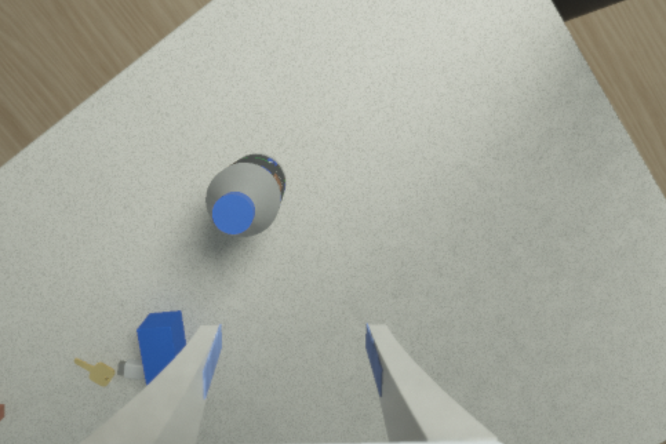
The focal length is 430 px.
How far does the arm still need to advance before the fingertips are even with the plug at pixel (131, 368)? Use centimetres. 31.4
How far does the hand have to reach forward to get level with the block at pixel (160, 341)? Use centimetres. 28.6
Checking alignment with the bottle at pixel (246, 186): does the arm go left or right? left
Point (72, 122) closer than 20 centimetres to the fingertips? No.
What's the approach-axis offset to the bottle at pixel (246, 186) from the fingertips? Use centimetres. 19.0
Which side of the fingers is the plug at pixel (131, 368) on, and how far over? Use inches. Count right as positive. -7.5
